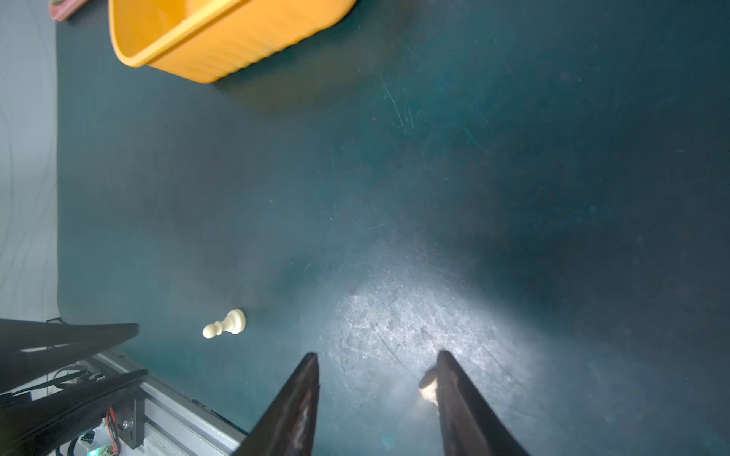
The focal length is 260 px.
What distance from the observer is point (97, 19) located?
0.411m

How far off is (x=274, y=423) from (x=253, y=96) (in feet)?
0.848

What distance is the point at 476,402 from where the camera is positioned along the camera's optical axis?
69mm

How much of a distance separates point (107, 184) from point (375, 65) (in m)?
0.458

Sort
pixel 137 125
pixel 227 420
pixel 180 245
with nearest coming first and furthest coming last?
pixel 227 420 < pixel 180 245 < pixel 137 125

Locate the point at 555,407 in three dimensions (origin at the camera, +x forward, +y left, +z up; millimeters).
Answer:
(137, -100, -92)

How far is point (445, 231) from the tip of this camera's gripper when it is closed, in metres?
0.096

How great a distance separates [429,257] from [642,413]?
0.394ft

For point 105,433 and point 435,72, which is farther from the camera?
point 105,433

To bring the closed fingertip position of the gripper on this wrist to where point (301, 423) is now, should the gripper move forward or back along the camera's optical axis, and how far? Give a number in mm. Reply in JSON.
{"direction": "back", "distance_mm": 19}

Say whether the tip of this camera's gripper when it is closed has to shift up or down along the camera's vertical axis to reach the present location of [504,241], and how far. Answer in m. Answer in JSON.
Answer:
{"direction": "up", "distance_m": 0.041}

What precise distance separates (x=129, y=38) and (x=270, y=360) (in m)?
0.302

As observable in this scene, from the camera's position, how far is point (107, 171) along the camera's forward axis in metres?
0.393

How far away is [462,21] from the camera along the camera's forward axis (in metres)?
0.159

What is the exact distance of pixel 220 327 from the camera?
0.772ft

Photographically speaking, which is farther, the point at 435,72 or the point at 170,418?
the point at 170,418

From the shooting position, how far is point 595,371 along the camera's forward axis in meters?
0.130

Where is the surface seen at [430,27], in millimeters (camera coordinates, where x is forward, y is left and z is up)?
(168, -41, 121)

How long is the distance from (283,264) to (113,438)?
38.8cm

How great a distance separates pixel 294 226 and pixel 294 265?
32 mm

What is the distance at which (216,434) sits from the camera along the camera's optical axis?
0.265 m

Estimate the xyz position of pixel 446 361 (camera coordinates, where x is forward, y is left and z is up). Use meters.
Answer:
(0.086, -0.026, -0.043)

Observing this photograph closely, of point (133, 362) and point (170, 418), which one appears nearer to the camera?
point (170, 418)

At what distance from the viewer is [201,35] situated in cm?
18.8

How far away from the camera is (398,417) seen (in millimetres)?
178

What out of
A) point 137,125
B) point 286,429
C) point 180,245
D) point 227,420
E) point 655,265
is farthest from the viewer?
point 137,125

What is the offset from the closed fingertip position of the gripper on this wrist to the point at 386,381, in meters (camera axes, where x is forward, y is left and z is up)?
(0.087, -0.012, -0.054)
